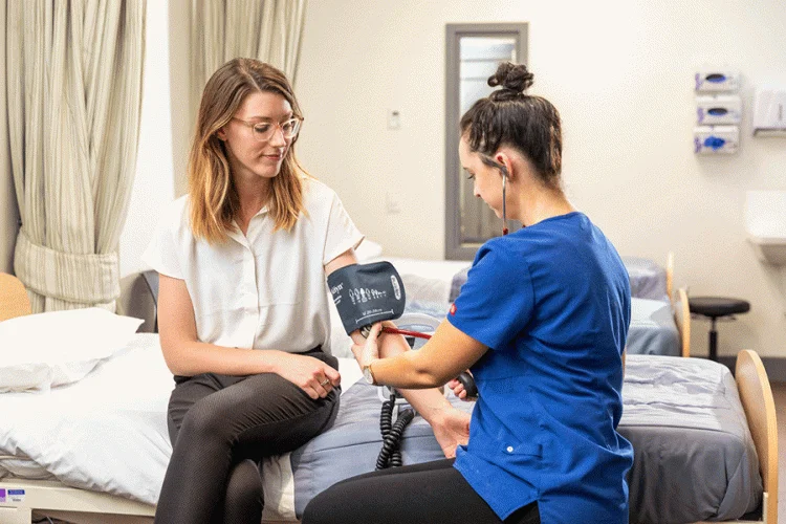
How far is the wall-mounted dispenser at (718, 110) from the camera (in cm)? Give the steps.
Edges: (695, 111), (742, 109)
Physical size ≈ 25.5 cm
Size in pixels = √((742 − 695)² + (111 − 109)²) = 47 px
Focal length ≈ 960 px
Depth = focal length × physical size / size in pixels = 960 × 25.5 / 47 = 520.9 cm
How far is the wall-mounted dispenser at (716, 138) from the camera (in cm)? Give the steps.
Edges: (693, 140), (739, 139)
Physical size ≈ 25.4 cm
Size in pixels = √((739 − 693)² + (140 − 139)²) = 46 px
Depth = focal length × physical size / size in pixels = 960 × 25.4 / 46 = 530.1 cm
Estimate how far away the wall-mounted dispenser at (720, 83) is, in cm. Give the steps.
Edges: (694, 81), (740, 81)
Physical size ≈ 25.1 cm
Size in pixels = 740 − 694 = 46 px
Depth = focal length × physical size / size in pixels = 960 × 25.1 / 46 = 523.8 cm
